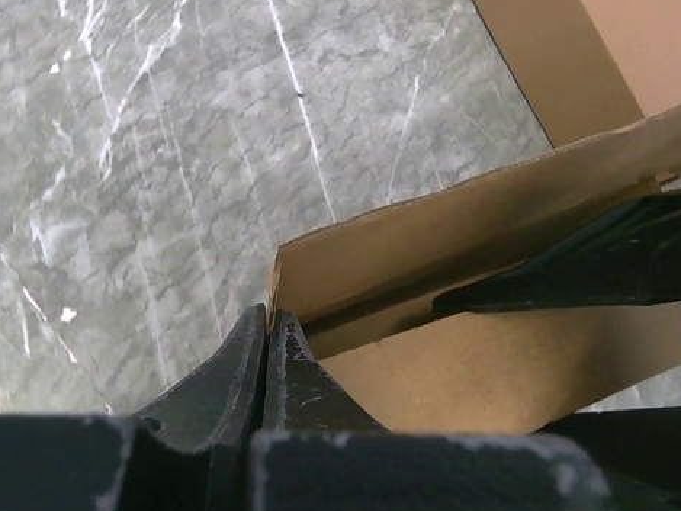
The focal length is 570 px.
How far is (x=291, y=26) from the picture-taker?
330 millimetres

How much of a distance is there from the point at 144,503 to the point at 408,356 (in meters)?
0.14

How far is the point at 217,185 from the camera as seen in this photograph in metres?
0.28

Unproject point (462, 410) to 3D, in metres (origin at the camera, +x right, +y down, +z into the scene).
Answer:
(0.038, 0.049, 0.181)

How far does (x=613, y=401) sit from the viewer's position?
0.35 metres

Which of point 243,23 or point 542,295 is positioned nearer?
point 542,295

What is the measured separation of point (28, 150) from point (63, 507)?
263mm

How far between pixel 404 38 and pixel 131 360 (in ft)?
0.84

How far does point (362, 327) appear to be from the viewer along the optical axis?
19.5 cm

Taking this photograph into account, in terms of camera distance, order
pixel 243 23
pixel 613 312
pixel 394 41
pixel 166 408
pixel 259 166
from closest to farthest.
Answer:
pixel 166 408
pixel 613 312
pixel 259 166
pixel 243 23
pixel 394 41

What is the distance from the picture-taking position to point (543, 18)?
0.36 m

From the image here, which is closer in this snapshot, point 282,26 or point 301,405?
point 301,405

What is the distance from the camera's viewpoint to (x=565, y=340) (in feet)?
0.65

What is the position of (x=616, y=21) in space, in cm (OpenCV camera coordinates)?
(16.3, -13.9, 34.9)

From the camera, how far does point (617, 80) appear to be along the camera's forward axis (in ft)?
1.12

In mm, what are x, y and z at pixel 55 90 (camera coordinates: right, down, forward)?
(-137, -80, 263)

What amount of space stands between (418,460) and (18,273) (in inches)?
9.77

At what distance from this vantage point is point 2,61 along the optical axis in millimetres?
256

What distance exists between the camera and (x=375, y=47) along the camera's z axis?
1.151 feet

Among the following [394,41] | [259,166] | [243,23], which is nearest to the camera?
[259,166]

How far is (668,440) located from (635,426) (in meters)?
0.01

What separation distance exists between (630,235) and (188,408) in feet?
0.37
